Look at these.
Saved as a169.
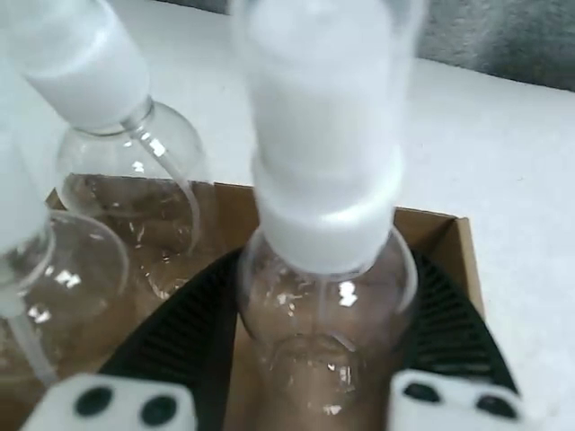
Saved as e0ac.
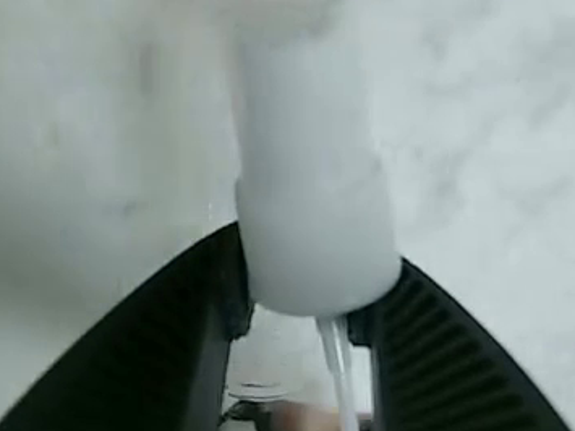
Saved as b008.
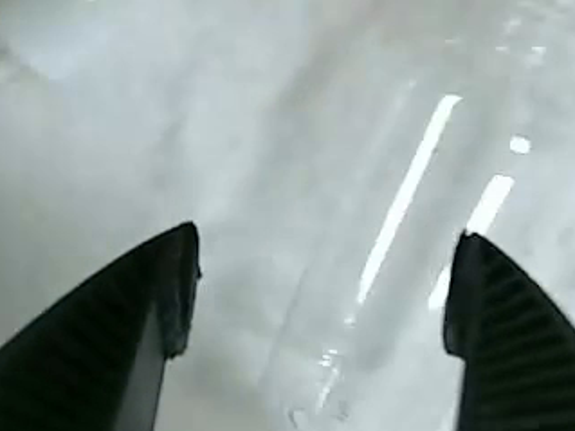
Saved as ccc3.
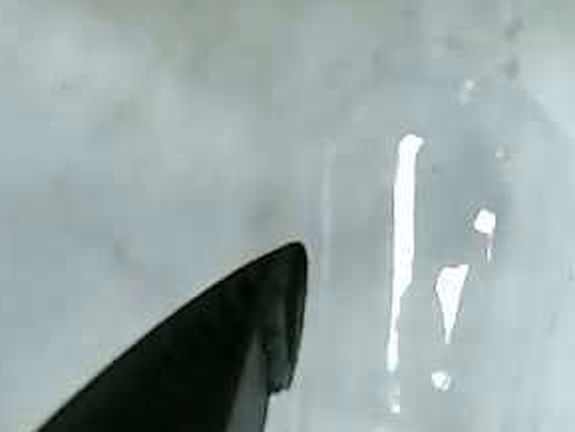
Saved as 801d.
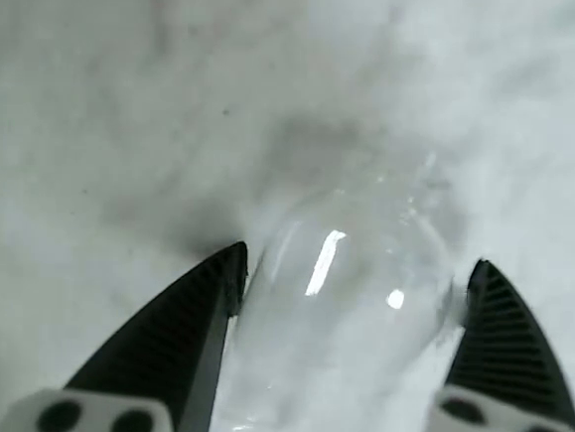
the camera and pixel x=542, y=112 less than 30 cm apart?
yes
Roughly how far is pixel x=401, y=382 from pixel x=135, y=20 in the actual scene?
14.5 cm
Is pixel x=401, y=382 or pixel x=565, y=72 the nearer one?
pixel x=565, y=72
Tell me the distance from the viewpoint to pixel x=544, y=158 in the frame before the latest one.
15.7 cm
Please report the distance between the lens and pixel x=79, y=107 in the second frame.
19.9 cm
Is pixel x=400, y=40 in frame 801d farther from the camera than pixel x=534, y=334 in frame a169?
no
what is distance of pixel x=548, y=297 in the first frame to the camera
19.1 cm
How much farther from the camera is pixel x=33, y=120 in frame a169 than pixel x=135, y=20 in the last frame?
15.1 cm
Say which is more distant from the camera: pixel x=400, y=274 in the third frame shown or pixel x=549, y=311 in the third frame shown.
pixel x=400, y=274 in the third frame shown
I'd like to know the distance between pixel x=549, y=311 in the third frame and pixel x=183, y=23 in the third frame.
10.8 cm
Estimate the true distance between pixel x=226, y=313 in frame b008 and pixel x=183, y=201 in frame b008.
3.2 cm
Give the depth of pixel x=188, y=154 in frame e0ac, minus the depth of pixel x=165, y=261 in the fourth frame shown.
3.1 cm
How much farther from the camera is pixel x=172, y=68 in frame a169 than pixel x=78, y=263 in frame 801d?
17.1 cm
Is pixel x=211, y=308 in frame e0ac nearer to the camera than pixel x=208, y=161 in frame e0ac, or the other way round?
pixel x=211, y=308 in frame e0ac
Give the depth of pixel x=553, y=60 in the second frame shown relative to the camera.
18.1 cm
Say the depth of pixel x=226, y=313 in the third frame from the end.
21.3 cm
